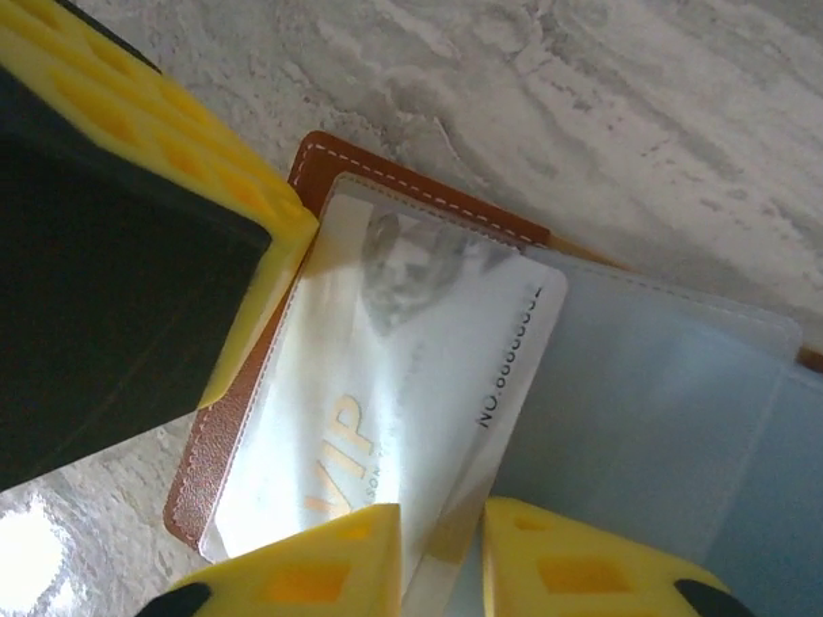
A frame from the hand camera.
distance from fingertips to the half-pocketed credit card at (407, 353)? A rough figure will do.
3 centimeters

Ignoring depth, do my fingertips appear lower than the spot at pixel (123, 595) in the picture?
no

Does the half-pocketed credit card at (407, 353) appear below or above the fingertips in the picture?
above

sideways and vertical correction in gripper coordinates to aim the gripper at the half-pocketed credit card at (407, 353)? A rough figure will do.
left: 1 centimeter, up: 3 centimeters

